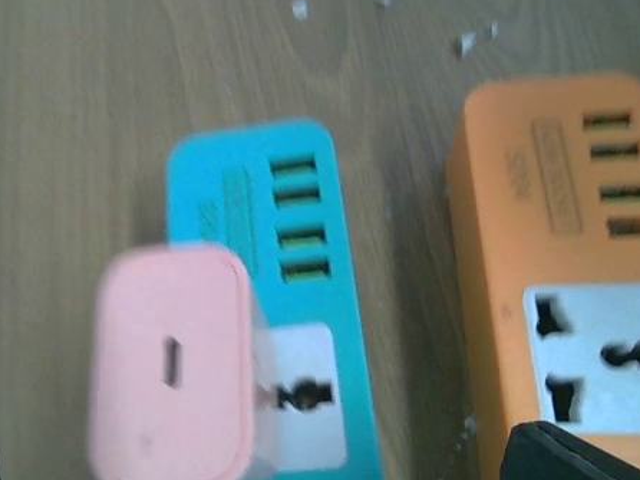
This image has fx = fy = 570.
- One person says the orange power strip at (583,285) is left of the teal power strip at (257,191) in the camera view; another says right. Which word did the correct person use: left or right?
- right
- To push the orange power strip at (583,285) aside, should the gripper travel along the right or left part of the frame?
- right
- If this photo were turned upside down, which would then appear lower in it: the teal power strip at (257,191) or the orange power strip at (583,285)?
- the teal power strip
